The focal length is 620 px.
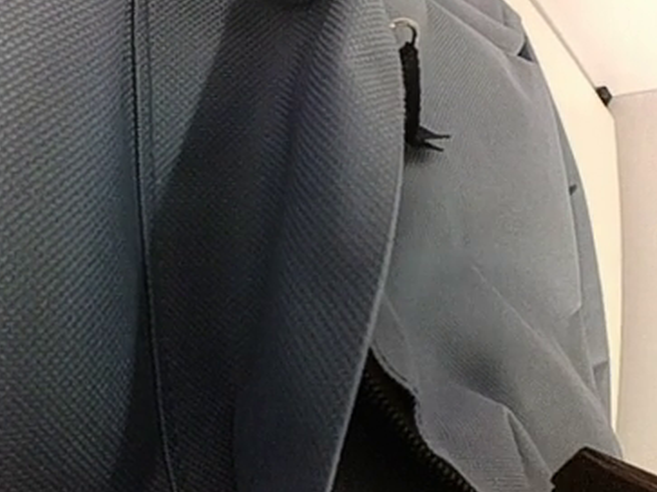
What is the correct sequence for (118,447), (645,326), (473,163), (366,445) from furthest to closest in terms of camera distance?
(645,326), (473,163), (366,445), (118,447)

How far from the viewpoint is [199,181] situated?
0.102 meters

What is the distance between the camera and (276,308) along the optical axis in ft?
0.304

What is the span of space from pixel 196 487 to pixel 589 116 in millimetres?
637

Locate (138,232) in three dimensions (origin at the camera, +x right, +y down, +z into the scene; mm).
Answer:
(-30, -2, 95)

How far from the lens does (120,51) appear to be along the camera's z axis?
9.4cm

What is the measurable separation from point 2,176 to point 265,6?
58 millimetres

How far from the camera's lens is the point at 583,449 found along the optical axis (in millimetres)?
145

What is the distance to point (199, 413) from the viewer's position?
9.7 cm

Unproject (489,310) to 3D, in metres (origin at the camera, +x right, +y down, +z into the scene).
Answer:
(0.044, 0.017, 0.163)

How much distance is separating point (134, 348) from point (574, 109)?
1.914 ft

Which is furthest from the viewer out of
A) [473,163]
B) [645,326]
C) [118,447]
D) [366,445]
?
[645,326]

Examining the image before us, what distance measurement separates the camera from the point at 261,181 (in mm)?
102

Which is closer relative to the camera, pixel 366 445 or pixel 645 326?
pixel 366 445

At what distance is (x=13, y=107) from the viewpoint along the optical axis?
0.076 metres

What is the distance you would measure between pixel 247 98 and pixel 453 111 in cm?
8.0

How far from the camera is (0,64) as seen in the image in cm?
7.5

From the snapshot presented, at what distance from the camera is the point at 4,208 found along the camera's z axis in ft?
0.245

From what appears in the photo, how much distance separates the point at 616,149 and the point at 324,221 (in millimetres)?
754

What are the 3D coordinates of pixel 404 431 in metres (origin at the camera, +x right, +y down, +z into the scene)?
(0.016, 0.037, 0.119)

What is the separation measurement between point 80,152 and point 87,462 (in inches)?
1.79

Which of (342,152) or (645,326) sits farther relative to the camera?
(645,326)

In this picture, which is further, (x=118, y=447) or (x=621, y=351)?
(x=621, y=351)
